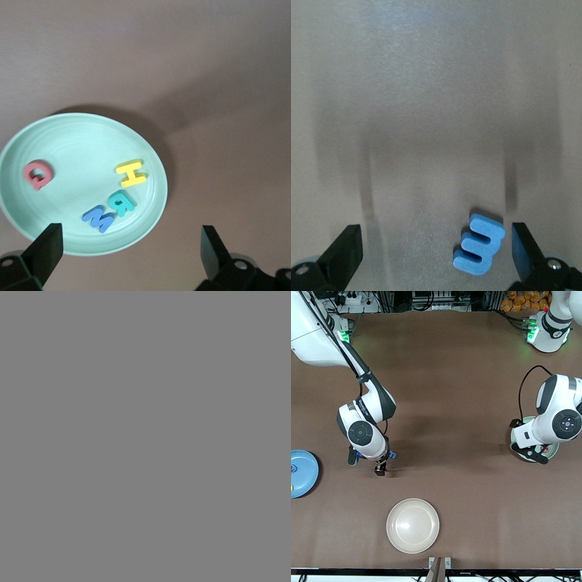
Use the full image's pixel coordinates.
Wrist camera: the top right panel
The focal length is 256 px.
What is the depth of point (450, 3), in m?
0.153
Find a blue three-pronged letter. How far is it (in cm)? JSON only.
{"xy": [479, 241], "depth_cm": 16.2}
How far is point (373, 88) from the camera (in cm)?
15.7
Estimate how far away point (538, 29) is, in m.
0.156
